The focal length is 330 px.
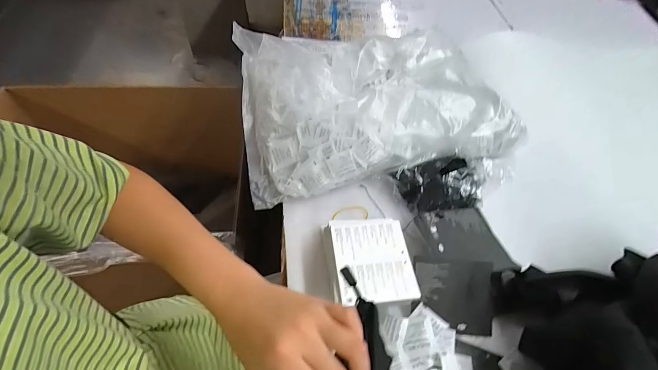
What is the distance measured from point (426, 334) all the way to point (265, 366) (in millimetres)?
227

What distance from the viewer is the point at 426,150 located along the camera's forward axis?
1.740 feet

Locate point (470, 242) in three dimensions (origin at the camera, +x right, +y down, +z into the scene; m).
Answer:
(0.186, 0.076, 0.437)

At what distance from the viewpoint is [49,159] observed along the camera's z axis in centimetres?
26.6

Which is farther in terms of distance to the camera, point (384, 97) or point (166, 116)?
point (166, 116)

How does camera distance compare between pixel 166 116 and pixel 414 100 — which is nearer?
pixel 414 100

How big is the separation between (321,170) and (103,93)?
772 millimetres

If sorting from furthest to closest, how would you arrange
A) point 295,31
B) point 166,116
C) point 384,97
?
point 166,116 → point 295,31 → point 384,97

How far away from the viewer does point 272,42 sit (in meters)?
0.616

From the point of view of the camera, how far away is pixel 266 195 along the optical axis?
0.489 meters

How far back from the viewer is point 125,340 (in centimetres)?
27.3

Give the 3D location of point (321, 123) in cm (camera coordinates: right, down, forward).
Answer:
(-1.2, -9.2, 50.1)

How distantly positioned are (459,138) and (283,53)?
334 millimetres

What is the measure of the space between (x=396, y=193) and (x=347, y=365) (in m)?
0.318

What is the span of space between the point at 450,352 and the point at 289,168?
312mm

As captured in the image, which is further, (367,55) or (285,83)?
(367,55)

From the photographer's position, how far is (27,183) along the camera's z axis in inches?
9.39

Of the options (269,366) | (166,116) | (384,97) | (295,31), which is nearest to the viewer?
(269,366)

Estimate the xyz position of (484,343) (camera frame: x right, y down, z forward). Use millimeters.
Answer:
(186, 189, 399)

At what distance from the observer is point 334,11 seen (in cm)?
89.1

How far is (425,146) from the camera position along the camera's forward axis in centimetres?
52.4

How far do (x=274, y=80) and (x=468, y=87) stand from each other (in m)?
0.356

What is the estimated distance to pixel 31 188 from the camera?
24.1cm
